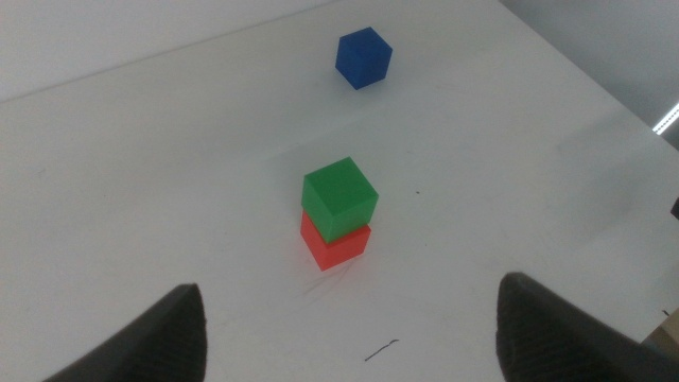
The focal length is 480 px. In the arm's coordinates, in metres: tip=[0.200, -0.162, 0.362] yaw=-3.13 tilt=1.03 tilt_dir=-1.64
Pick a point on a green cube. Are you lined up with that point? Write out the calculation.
Green cube: pixel (341, 196)
Where the gripper would land if lowered straight down: below the image
Gap right in the image ≈ 0.025 m
Gap up in the image ≈ 0.211 m
Image right, in the arm's axes = (cos(yaw), sin(yaw)) = (cos(-3.13), sin(-3.13)) = (-1.000, -0.012)
Image up, in the arm's axes = (-sin(yaw), cos(yaw)) = (0.012, -1.000)
Move = gap right × image right + gap up × image up = 0.025 × (-1.000, -0.012) + 0.211 × (0.012, -1.000) = (-0.022, -0.211) m
Target = tip + move = (0.200, -0.162) + (-0.022, -0.211) = (0.178, -0.373) m
Distance to move = √((-0.022)² + (-0.211)²) = 0.212 m
Lined up (within 0.02 m)? 0.212 ≥ 0.02, so no
